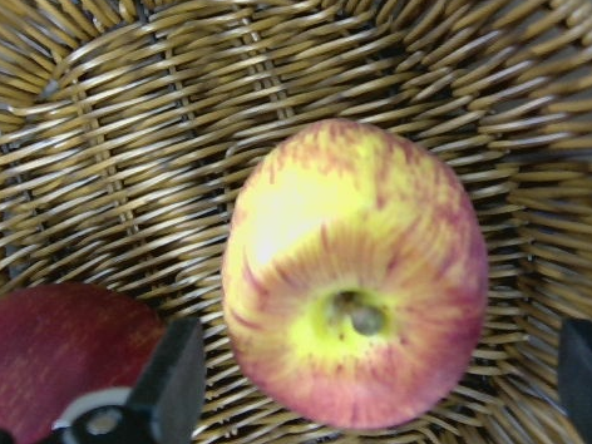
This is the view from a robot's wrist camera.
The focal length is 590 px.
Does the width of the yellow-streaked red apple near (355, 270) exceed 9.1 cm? no
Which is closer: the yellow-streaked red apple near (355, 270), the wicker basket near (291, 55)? The yellow-streaked red apple.
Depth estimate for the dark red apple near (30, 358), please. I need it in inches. Its depth is about 6.2 in.
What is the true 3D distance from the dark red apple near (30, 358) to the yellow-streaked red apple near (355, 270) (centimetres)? About 9.3 cm apart.
